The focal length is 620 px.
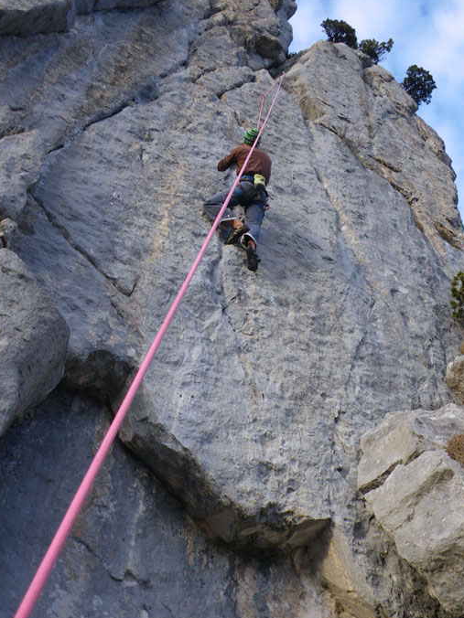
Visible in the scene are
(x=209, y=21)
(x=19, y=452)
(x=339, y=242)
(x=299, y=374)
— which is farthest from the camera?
(x=209, y=21)

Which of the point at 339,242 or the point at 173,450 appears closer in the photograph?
the point at 173,450

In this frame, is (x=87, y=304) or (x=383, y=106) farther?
(x=383, y=106)

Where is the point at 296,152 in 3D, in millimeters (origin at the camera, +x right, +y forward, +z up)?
(1264, 12123, 3086)

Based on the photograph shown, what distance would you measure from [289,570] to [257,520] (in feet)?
2.74

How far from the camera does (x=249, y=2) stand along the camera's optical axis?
16369 millimetres

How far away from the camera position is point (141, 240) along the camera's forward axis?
28.0 ft

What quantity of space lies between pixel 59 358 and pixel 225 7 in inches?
492

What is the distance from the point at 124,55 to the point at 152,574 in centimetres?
936

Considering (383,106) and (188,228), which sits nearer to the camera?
(188,228)

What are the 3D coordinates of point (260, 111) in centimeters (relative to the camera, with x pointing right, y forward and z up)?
(57, 1228, 392)

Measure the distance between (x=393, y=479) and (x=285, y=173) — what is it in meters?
6.59

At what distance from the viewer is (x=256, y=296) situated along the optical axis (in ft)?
28.8

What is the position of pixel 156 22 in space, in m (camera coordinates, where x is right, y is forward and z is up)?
(-1.58, 13.21, 6.07)

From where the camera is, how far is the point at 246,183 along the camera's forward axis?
369 inches

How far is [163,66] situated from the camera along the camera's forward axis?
12.2 meters

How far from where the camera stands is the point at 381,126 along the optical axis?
1480 cm

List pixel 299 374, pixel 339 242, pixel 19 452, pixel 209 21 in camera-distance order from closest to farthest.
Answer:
pixel 19 452, pixel 299 374, pixel 339 242, pixel 209 21

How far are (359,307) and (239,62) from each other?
7.40 metres

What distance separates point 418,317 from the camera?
1018 centimetres

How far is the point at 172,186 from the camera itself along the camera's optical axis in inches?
380

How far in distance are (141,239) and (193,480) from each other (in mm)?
3513

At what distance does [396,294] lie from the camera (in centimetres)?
1034
